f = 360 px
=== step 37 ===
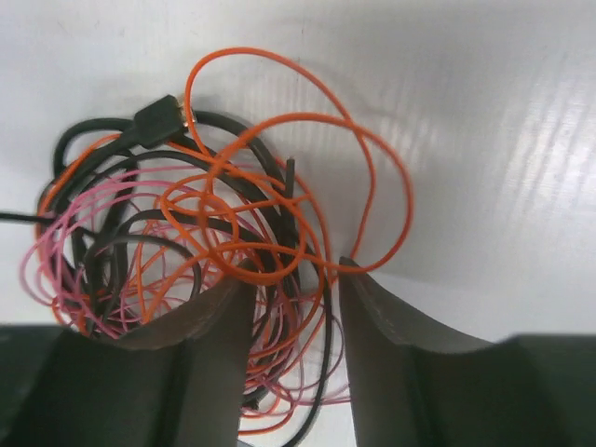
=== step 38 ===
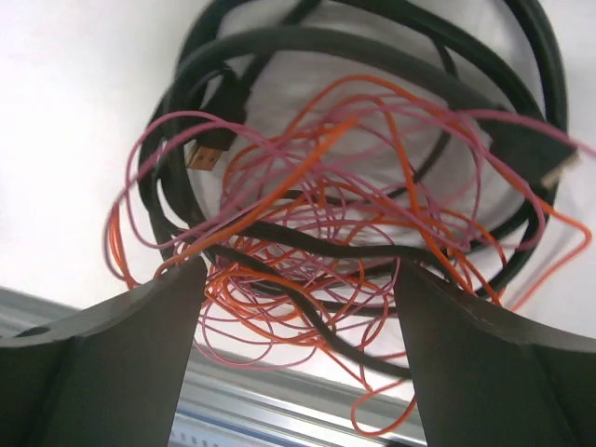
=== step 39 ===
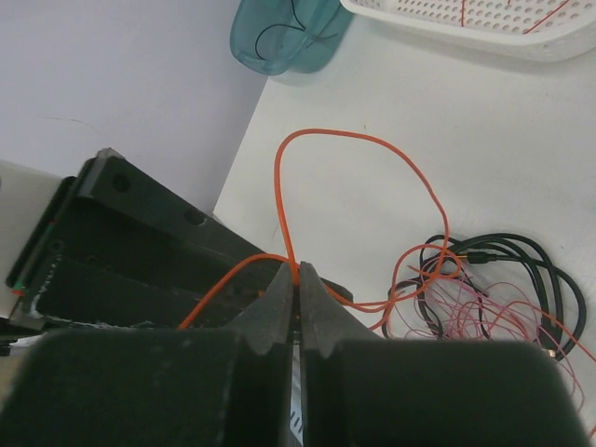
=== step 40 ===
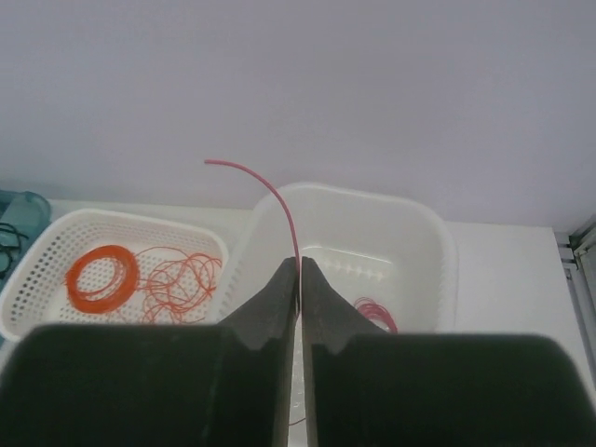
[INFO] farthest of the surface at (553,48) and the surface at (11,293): the surface at (11,293)
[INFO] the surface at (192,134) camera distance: 54.3 cm
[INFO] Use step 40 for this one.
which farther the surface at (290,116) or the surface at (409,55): the surface at (290,116)
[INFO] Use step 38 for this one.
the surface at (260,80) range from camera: 13.6 cm
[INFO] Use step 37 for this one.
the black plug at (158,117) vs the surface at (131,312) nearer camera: the black plug at (158,117)
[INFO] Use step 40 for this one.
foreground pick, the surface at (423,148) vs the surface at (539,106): the surface at (539,106)
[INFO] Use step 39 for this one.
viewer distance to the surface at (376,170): 50.2 cm
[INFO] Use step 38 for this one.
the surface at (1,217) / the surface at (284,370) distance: 20.3 cm
